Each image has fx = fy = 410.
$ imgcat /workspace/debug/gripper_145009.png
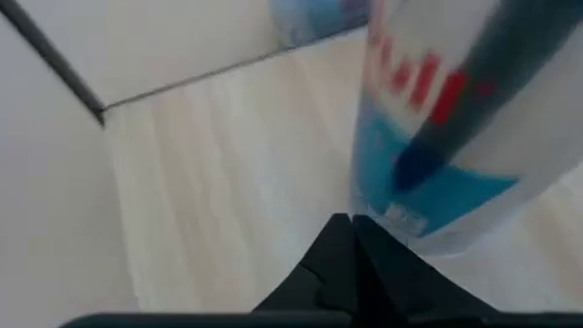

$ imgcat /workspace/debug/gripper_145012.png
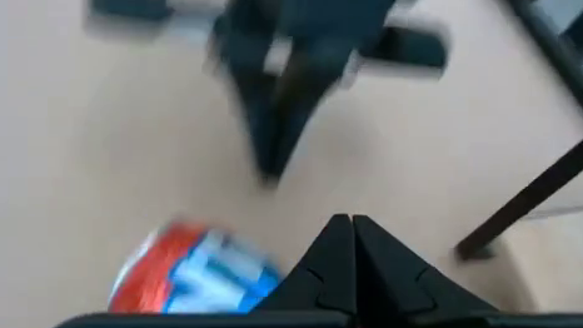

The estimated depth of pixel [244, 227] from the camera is 24cm.
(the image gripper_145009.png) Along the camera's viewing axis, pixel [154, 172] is 16cm out.
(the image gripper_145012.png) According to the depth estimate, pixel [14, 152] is 25cm from the camera.
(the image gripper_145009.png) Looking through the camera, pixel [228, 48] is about 26cm away.
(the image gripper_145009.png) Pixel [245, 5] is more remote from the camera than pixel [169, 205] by 12cm.
